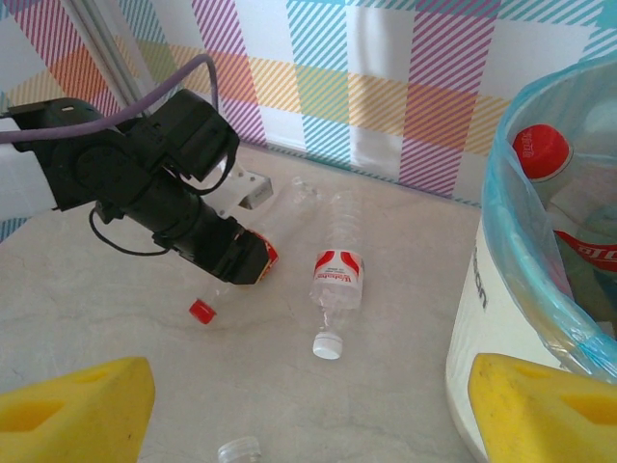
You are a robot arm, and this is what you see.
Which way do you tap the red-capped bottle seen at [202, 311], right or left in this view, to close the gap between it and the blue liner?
right
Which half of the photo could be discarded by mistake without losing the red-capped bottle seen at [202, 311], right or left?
right
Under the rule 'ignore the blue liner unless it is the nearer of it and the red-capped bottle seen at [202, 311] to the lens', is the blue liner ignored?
no
